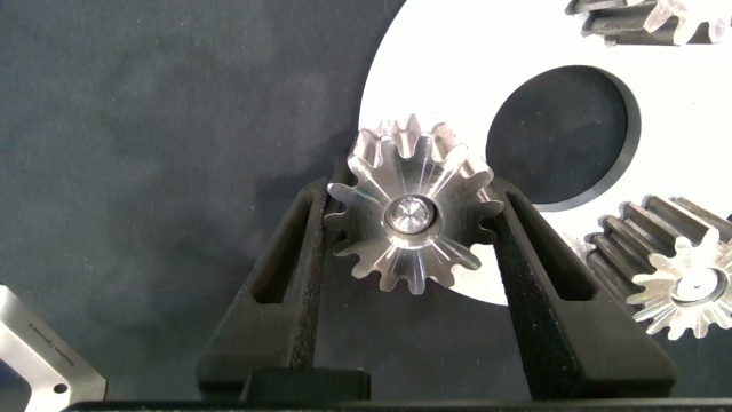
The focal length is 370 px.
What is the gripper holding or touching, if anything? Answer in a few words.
A shiny metal gear
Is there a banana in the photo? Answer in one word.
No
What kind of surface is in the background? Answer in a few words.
A dark, matte surface
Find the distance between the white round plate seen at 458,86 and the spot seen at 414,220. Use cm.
4.8
